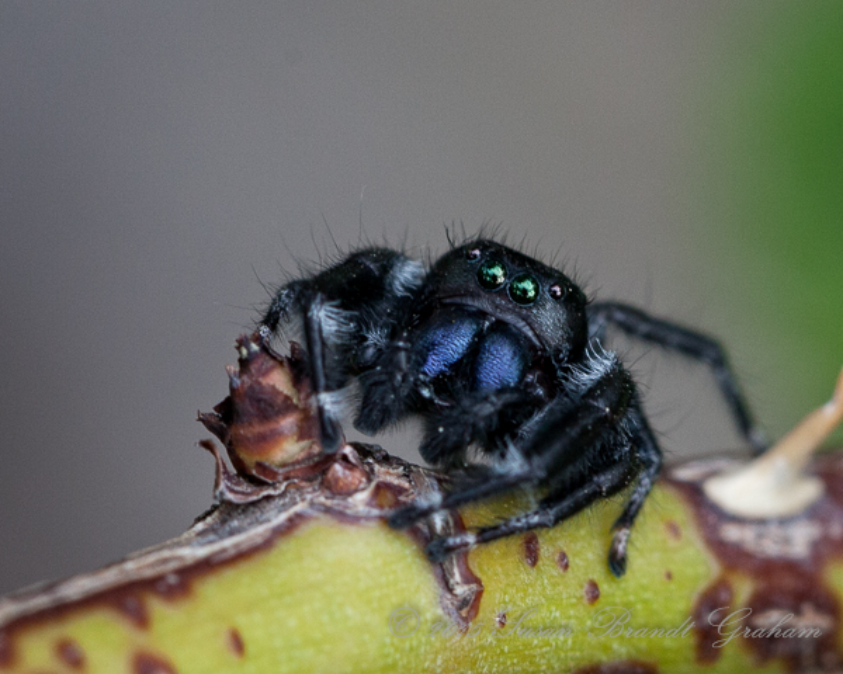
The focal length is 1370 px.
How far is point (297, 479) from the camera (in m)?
0.026
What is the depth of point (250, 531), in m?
0.024
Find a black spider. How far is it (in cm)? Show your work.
Position in the image: (492, 378)
Edges: (277, 294), (762, 450)
Size in pixels = √((762 − 277)² + (450 − 294)²) = 509 px
Real size ≈ 1.2 cm
Depth = focal length × real size / size in pixels = 1370 × 1.2 / 509 = 3.2 cm
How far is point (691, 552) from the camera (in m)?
0.028
